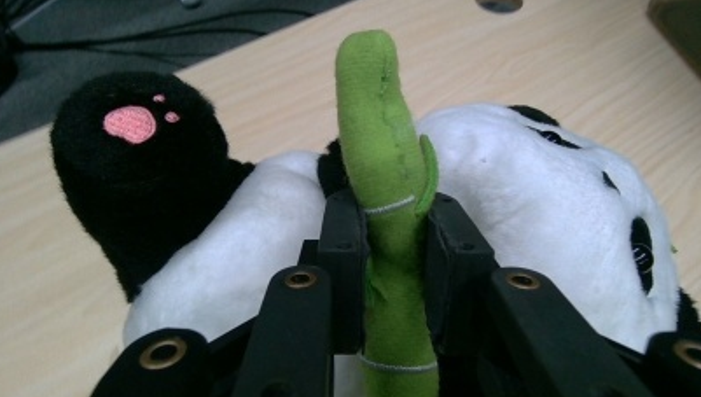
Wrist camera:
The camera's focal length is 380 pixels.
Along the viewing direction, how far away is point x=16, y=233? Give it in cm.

27.3

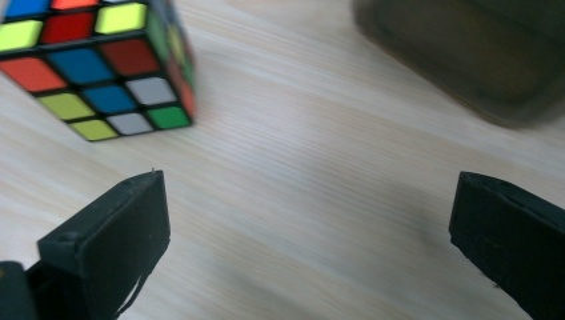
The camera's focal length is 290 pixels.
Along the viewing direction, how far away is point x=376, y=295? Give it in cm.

11.0

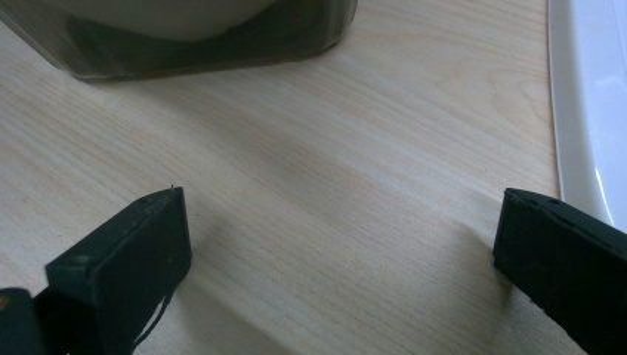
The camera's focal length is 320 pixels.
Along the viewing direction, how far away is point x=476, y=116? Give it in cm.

12.1

